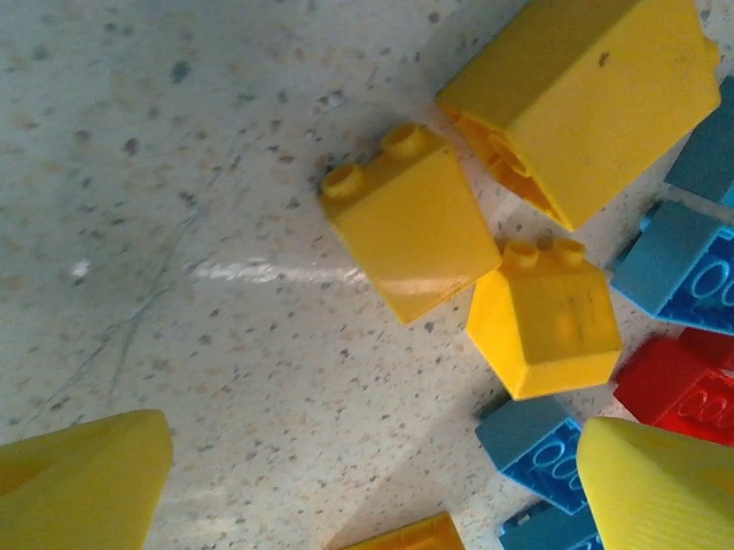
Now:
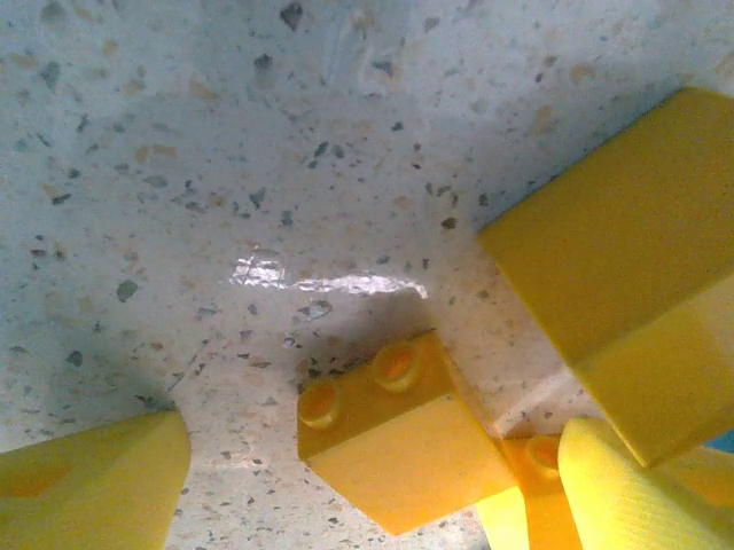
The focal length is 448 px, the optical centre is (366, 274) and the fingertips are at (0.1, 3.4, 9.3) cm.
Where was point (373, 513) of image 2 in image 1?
[386, 294]
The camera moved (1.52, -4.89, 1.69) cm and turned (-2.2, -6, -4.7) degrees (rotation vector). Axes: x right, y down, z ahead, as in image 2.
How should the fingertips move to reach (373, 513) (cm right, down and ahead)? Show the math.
Match in image 1: (386, 294)
Lens distortion: small
Without the rotation = (386, 294) rotated by (2.2, 6, 4.7) degrees = (432, 280)
Parallax in y = 280 − 513 = -233 px
Pixels from centre = 280 − 274 = 6 px
Depth = (focal length × move down − pixels from centre × move ahead) ÷ parallax = (448 × (-4.89) − 6 × 1.69) ÷ (-233) = (-2190.72 − 10.14) ÷ (-233) = -2200.86 ÷ (-233) = 9.4 cm
Right of the camera = (x − centre x) × depth ÷ focal length = (373 − 366) × 9.4 ÷ 448 = 0.1 cm
Down from the camera = (y − centre y) × depth ÷ focal length = (513 − 274) × 9.4 ÷ 448 = 5.0 cm
Offset = (right, down, depth) − fingertips = (0.1, 5.0, 9.4) − (0.1, 3.4, 9.3) = (0.0, 1.6, 0.1) cm
Between the fingers? maybe
